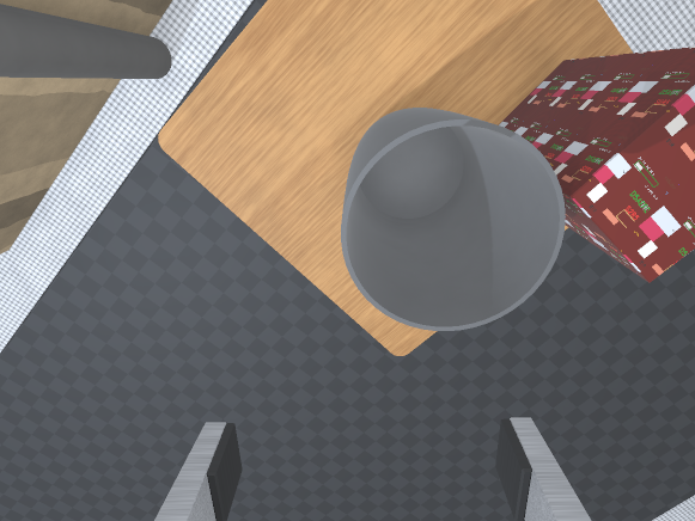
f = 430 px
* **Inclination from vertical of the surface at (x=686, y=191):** 90 degrees
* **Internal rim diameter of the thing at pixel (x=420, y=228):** 12.2 cm
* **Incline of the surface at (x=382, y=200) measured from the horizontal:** 0 degrees
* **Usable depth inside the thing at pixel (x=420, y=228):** 21.1 cm
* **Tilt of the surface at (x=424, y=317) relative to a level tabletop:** 90 degrees
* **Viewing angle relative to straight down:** 23 degrees
